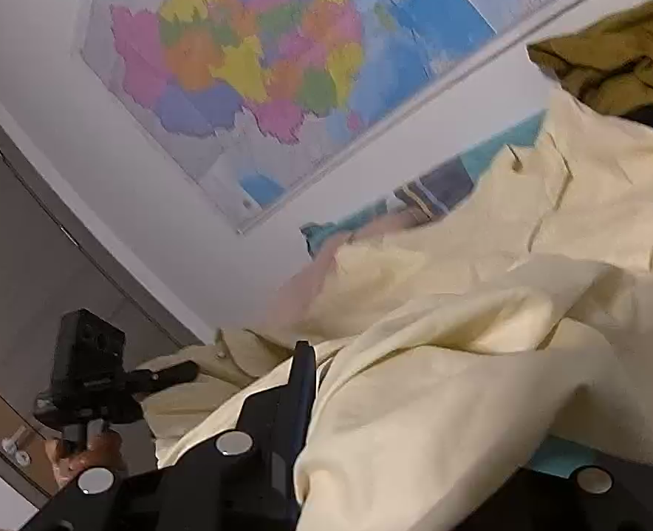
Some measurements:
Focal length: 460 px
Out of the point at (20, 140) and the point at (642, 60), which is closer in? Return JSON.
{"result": "point at (642, 60)"}
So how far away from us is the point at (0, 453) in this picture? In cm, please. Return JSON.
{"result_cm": 127.2}
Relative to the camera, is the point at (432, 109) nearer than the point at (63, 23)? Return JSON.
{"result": true}
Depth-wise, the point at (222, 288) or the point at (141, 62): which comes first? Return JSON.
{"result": "point at (141, 62)"}
